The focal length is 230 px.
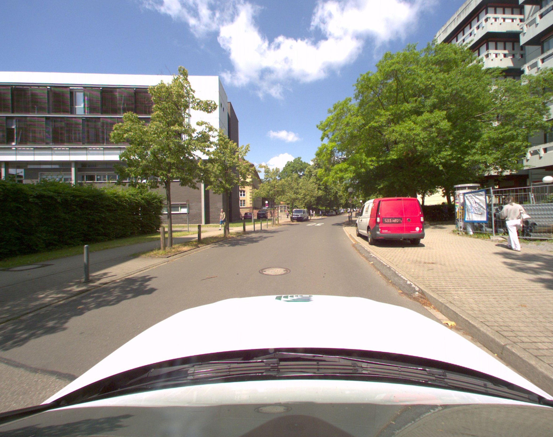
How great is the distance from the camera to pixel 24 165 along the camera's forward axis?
29.3 meters

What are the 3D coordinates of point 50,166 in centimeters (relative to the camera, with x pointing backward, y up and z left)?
(-2826, 609, 2613)

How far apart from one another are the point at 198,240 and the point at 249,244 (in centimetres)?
308

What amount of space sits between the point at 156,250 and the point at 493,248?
12017 millimetres

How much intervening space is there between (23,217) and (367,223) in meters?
12.6

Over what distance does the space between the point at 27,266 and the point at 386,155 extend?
19676 millimetres

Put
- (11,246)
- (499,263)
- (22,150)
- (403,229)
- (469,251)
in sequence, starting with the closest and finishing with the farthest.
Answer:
(499,263)
(469,251)
(403,229)
(11,246)
(22,150)

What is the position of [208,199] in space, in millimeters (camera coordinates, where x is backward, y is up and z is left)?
(-28177, 2308, 8063)

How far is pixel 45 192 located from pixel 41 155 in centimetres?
2514

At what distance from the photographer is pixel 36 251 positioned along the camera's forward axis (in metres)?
9.38

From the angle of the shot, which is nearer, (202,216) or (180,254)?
(180,254)

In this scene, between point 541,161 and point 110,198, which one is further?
point 541,161

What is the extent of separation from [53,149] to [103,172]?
5158mm

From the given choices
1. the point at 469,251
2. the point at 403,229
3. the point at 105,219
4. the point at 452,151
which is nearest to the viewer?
the point at 469,251

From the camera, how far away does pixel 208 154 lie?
348 inches

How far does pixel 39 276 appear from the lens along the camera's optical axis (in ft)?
19.9

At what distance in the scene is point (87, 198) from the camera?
1142 cm

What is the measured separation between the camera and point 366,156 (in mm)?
20321

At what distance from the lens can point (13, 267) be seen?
724cm

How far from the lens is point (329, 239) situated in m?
11.6

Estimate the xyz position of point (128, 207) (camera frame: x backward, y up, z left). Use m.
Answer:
(-14.25, 0.65, 8.76)

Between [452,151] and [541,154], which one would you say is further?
[541,154]

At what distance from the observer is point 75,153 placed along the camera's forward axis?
88.4 ft
